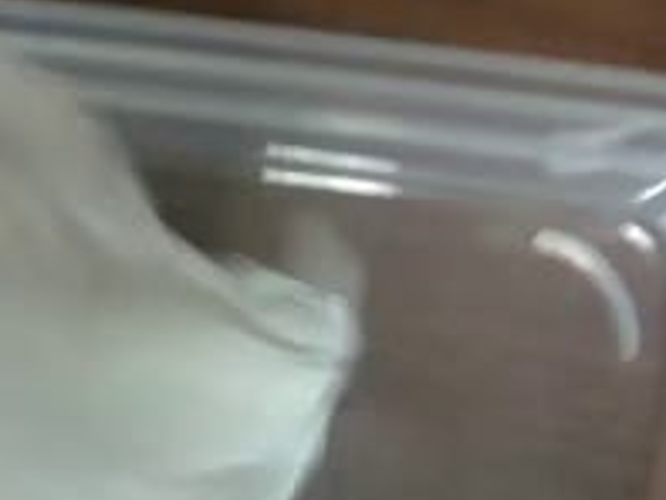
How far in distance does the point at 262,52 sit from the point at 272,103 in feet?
0.035

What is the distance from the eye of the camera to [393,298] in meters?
0.235

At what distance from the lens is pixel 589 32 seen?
24.1 centimetres

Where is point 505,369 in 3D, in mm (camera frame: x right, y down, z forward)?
(33, 25, 238)

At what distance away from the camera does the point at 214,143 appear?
229 mm

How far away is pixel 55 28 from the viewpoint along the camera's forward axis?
0.735 feet

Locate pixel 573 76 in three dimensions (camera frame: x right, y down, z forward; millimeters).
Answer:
(47, -35, 241)

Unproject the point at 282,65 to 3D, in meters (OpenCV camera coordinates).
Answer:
(-0.011, -0.038, 0.231)

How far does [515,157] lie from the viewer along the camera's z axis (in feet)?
0.783

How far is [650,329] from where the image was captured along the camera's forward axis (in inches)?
9.53

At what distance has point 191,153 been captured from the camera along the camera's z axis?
22.8cm

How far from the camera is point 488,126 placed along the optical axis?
0.238 meters

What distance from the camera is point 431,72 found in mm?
236
